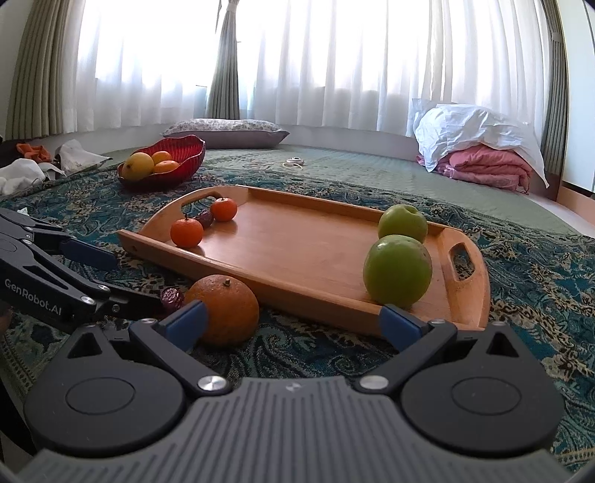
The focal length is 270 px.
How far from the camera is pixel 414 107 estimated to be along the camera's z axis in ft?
4.595

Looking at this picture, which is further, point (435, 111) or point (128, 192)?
point (435, 111)

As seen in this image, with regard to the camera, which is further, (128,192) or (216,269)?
(128,192)

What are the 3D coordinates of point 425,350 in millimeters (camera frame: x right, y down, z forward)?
(38, 33, 69)

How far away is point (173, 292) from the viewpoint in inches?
7.63

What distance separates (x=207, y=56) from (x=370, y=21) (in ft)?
3.643

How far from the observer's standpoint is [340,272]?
0.262 metres

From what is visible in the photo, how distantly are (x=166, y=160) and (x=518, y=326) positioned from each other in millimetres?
694

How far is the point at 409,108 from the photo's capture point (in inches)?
55.77

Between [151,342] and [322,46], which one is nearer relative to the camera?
[151,342]

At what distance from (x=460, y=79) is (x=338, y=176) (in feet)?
4.147

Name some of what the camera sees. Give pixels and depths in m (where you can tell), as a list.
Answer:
- pillow (227,130): 1.347 m
- coiled cord (294,162)
- large orange (227,312): 0.160 m

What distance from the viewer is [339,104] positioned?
5.213ft

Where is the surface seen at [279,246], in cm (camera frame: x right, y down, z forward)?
(-1.6, 1.1, 30.5)

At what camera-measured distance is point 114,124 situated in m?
1.089

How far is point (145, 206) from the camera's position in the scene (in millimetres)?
421

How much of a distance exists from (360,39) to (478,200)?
4.288 feet

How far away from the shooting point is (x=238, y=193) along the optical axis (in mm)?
442
